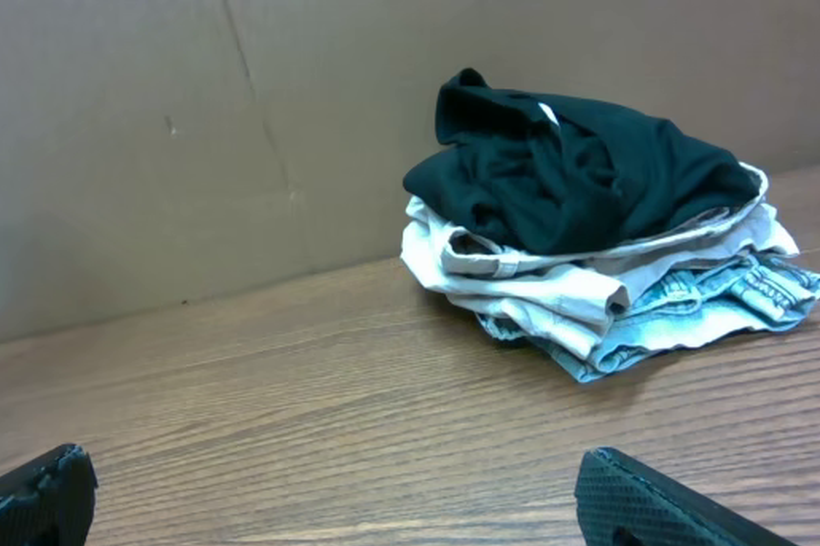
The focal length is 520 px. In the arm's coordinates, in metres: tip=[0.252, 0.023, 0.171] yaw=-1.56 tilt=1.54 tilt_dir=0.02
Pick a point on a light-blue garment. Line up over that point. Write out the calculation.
Light-blue garment: at (755, 293)
Spot straight below the gripper: below the image
Gap right in the image ~ 0.249 m
Gap up in the image ~ 0.237 m
Image right, in the arm's axes = (cos(yaw), sin(yaw)) = (cos(-1.56), sin(-1.56)) = (0.011, -1.000)
Image up, in the arm's axes = (-sin(yaw), cos(yaw)) = (1.000, 0.011)
Move = gap right * image right + gap up * image up = 0.249 * (0.011, -1.000) + 0.237 * (1.000, 0.011) = (0.240, -0.246) m
Goal = tip + move = (0.252, 0.023) + (0.240, -0.246) = (0.492, -0.223) m
Distance to move = sqrt(0.240**2 + (-0.246)**2) = 0.344 m
Lined up before the move (within 0.02 m)? 0.344 >= 0.02, so no
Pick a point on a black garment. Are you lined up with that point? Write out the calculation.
Black garment: at (578, 185)
Spot straight below the gripper: below the image
Gap right in the image ~ 0.149 m
Gap up in the image ~ 0.265 m
Image right, in the arm's axes = (cos(yaw), sin(yaw)) = (cos(-1.56), sin(-1.56)) = (0.011, -1.000)
Image up, in the arm's axes = (-sin(yaw), cos(yaw)) = (1.000, 0.011)
Move = gap right * image right + gap up * image up = 0.149 * (0.011, -1.000) + 0.265 * (1.000, 0.011) = (0.267, -0.146) m
Goal = tip + move = (0.252, 0.023) + (0.267, -0.146) = (0.519, -0.123) m
Distance to move = sqrt(0.267**2 + (-0.146)**2) = 0.304 m
Lined up (within 0.02 m)? 0.304 >= 0.02, so no
